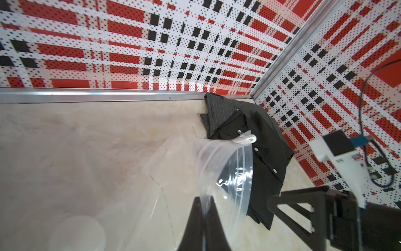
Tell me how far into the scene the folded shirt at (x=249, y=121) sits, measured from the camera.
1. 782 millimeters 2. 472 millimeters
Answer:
2
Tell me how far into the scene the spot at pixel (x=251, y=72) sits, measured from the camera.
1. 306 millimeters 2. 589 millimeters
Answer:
2
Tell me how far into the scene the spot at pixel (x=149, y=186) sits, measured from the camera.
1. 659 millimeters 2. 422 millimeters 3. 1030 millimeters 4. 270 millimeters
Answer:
4
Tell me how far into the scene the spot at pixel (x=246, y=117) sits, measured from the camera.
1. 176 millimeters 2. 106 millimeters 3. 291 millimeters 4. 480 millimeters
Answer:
4
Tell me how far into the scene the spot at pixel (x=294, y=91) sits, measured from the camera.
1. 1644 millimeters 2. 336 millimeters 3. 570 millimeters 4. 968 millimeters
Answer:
3
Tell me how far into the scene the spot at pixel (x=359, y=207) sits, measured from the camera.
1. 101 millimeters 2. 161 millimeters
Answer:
2
